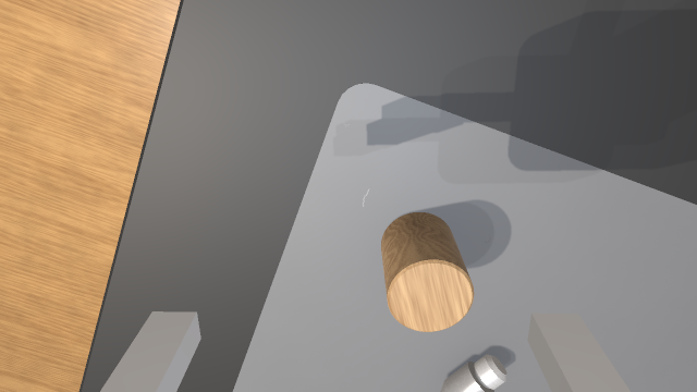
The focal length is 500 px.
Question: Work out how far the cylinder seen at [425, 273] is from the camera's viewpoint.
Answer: Approximately 22.4 cm.

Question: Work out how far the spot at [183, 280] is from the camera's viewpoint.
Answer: Approximately 28.6 cm.

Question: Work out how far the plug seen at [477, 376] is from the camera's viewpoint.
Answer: Approximately 29.4 cm.

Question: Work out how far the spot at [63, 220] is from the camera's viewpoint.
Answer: Approximately 103.1 cm.

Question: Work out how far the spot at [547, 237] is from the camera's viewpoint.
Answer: Approximately 27.5 cm.

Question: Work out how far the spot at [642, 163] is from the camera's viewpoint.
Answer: Approximately 25.8 cm.

